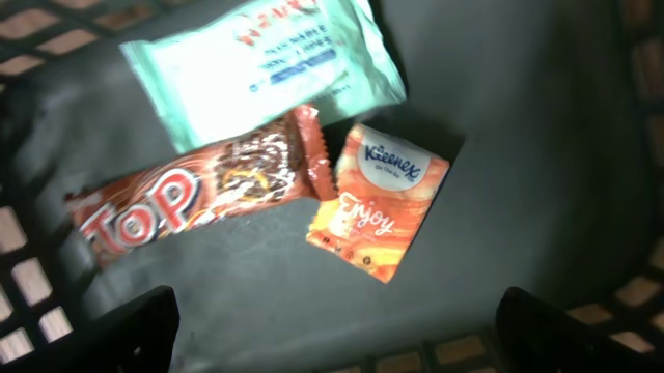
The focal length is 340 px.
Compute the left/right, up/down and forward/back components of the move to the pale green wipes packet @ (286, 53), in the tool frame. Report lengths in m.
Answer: left by 0.023m, up by 0.058m, forward by 0.111m
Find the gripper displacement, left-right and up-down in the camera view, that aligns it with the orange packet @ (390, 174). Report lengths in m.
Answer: right by 0.029m, up by 0.002m
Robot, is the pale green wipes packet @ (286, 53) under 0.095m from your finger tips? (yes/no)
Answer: no
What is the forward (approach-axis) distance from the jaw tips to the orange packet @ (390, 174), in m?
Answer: about 0.087m
